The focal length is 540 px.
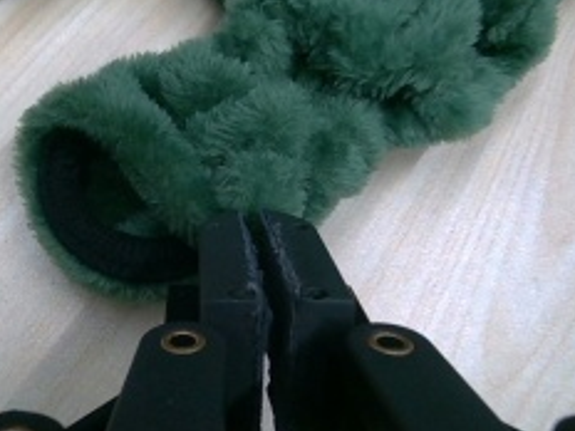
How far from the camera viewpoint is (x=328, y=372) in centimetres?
7.7

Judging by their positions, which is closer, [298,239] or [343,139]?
[298,239]

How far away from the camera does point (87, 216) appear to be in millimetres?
116

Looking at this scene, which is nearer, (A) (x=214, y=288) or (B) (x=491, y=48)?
(A) (x=214, y=288)

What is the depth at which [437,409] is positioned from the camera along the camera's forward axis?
0.061m

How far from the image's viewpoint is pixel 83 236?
4.48 inches

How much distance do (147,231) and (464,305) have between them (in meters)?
0.081

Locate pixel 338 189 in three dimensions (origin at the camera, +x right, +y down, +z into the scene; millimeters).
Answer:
(10, -5, 112)

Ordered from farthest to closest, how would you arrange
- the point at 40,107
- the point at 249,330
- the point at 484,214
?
the point at 484,214, the point at 40,107, the point at 249,330

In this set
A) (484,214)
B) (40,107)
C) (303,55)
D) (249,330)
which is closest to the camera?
(249,330)

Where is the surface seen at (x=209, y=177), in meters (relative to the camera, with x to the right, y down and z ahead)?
(-0.014, -0.007, 0.096)

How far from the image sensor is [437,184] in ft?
0.498

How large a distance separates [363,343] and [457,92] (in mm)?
82

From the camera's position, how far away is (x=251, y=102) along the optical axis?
0.117 m

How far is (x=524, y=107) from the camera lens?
0.167m

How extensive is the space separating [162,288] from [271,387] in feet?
0.112

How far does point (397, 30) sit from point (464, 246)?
2.27 inches

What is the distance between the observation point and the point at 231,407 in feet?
0.249

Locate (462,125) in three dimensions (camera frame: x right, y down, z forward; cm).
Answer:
(4.1, -2.1, 13.6)

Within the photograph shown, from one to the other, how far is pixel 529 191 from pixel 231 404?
0.375 feet

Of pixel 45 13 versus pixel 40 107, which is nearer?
pixel 40 107

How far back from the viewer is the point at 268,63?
0.126 meters

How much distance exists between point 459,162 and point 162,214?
0.090m
